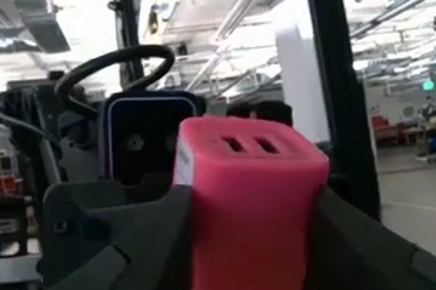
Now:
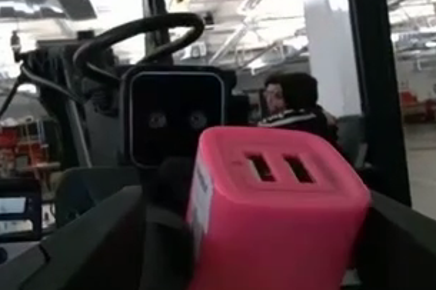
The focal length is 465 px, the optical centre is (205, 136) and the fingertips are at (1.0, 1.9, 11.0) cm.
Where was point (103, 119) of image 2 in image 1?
[80, 152]
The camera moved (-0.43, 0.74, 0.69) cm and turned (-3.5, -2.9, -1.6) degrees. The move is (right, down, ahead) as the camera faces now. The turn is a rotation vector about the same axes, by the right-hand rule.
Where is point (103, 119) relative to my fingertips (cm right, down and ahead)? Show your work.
In image 1: (80, 152)
Lens distortion: small
Corrected for the turn = (80, 152) rotated by (3.5, 2.9, 1.6) degrees = (105, 120)
Parallax in x = 105 - 103 = 2 px, too small to triangulate
Depth by eye ~ 26.8 cm
Right of the camera = (x - centre x) * depth / focal length = (103 - 205) * 26.8 / 465 = -5.9 cm
Down from the camera = (y - centre y) * depth / focal length = (119 - 136) * 26.8 / 465 = -1.0 cm
Offset = (right, down, depth) - fingertips = (-5.9, -1.0, 26.8) - (1.0, 1.9, 11.0) = (-6.9, -2.9, 15.8) cm
Between the fingers? no
